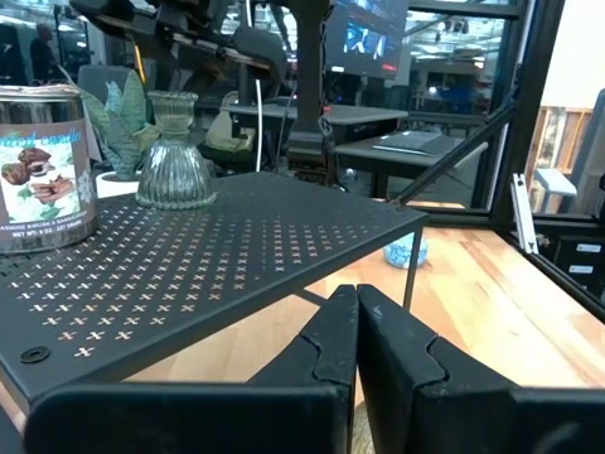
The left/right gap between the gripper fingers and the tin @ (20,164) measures 0.174 metres to the left.
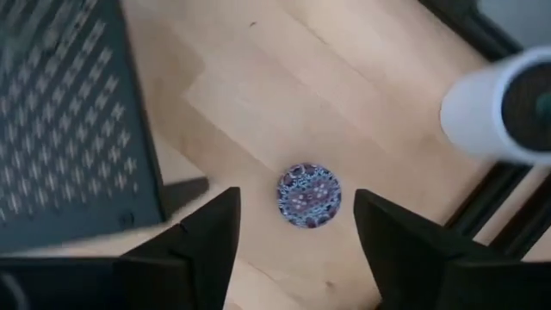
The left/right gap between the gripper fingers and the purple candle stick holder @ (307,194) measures 0.021 metres to the right.
